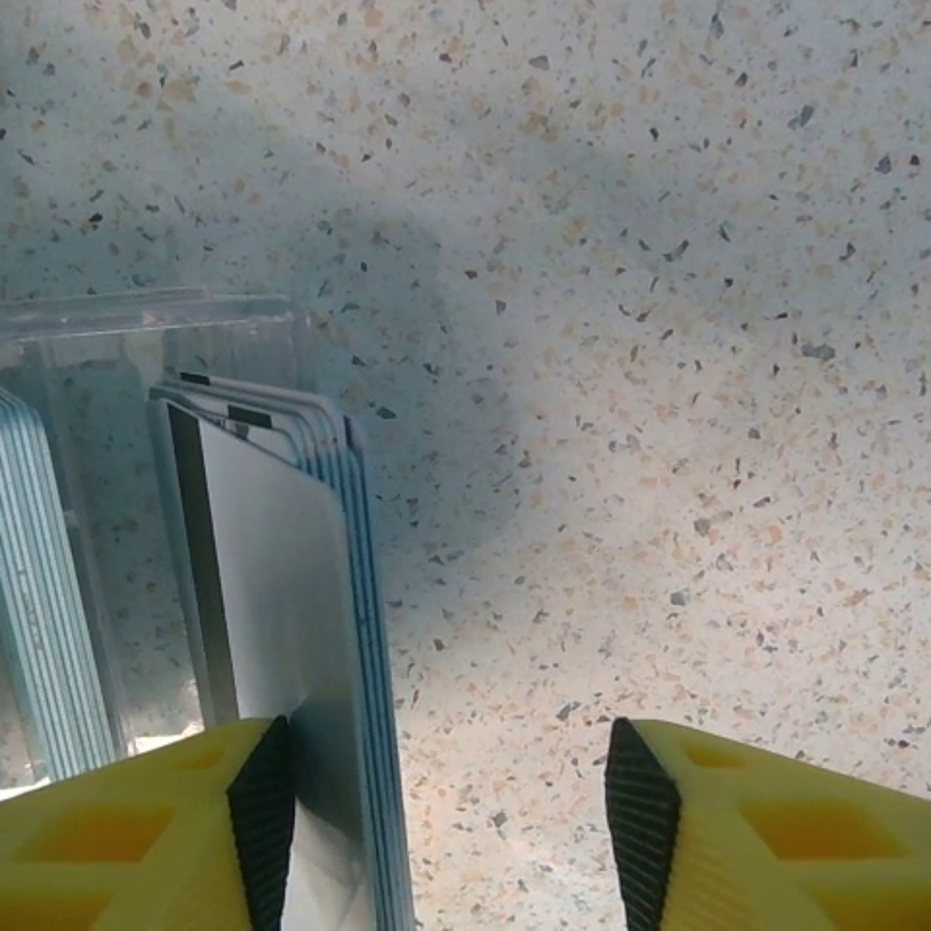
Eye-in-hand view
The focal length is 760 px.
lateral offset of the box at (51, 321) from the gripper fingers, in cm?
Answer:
left: 7.6 centimetres
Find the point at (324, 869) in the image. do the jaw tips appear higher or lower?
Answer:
higher
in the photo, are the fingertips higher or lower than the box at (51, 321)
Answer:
lower
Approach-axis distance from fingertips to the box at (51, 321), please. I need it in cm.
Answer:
approximately 7.3 centimetres
